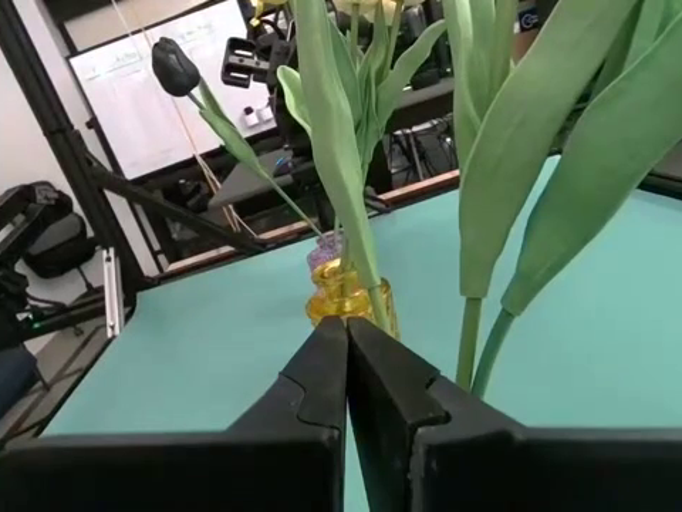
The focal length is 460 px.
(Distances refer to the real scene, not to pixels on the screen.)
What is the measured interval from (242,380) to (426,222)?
37.1cm

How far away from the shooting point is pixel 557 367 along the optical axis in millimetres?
349

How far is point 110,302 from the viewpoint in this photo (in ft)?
2.31

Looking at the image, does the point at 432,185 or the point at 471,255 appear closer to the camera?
the point at 471,255

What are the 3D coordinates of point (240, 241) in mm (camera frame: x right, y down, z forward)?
(-172, -26, 778)

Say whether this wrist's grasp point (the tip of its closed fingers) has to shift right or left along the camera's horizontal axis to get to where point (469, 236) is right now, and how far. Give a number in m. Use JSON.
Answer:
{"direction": "right", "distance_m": 0.030}

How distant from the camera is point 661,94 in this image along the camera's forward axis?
3.49 inches

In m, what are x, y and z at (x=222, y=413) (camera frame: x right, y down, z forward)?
(-0.108, 0.142, 0.409)

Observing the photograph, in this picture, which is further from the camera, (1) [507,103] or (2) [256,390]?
(2) [256,390]

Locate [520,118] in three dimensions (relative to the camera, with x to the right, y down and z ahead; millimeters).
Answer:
(39, -30, 104)

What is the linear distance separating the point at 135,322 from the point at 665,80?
71.5cm

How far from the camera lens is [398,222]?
2.388ft

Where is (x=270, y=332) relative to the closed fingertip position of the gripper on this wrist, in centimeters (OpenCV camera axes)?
(-8.4, 6.9, 41.7)

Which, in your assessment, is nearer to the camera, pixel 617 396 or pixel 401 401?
pixel 401 401

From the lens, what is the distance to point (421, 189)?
85.6 centimetres

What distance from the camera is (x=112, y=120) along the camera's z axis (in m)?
3.73

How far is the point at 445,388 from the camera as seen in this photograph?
7.1 centimetres

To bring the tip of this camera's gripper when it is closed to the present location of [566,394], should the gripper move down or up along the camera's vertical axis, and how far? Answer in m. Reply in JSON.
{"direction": "down", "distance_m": 0.075}

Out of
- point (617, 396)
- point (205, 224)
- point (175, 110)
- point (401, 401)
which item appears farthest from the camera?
point (175, 110)

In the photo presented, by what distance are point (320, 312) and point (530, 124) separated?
0.960 feet

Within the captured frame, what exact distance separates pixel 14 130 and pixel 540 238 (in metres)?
3.94

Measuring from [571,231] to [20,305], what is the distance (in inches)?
37.88

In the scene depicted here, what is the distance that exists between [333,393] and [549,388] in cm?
31.0

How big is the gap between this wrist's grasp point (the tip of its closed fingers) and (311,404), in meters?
0.04

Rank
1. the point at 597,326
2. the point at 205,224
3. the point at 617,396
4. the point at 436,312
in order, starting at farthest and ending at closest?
the point at 205,224
the point at 436,312
the point at 597,326
the point at 617,396

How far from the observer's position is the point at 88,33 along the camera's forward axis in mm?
3488

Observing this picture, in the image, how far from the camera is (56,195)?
93.9cm
